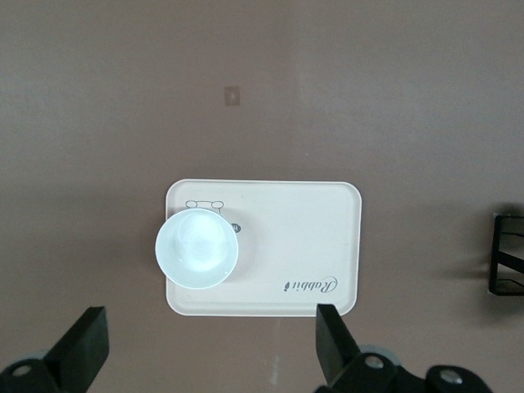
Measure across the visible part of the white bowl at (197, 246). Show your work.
Physical span ≈ 11.8 cm
Edge pixels: (156, 248), (237, 248)
Apparent span = 237 - 156 = 81 px
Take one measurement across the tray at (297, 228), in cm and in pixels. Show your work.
Physical span ≈ 22.1 cm
Edge pixels: (261, 316), (263, 181)
Apparent span = √((263 - 261)² + (316 - 181)²) = 135 px
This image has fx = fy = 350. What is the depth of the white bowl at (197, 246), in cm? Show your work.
Depth = focal length · physical span / apparent span = 350 · 11.8 / 81 = 51.0 cm
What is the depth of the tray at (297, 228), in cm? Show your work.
Depth = focal length · physical span / apparent span = 350 · 22.1 / 135 = 57.3 cm
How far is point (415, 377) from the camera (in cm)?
10.5
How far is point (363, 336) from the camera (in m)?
0.582
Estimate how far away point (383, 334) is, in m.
0.582
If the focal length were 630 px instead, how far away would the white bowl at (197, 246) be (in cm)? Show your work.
Depth = focal length · physical span / apparent span = 630 · 11.8 / 81 = 91.8 cm
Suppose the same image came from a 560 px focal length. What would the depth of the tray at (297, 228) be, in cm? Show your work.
Depth = focal length · physical span / apparent span = 560 · 22.1 / 135 = 91.7 cm
